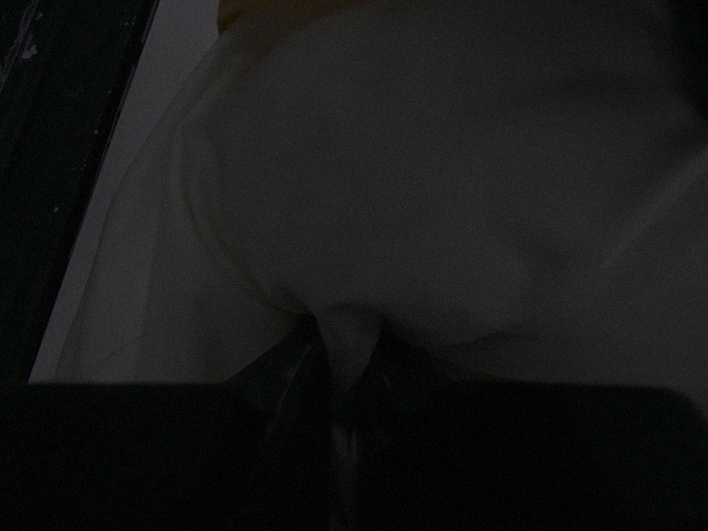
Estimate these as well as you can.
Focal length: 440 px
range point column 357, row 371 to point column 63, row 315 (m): 0.23
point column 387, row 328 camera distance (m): 0.11
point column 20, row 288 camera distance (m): 0.26
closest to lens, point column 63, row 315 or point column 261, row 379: point column 261, row 379
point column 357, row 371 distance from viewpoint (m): 0.10
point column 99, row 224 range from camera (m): 0.27
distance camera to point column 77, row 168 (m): 0.27
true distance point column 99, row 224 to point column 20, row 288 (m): 0.06
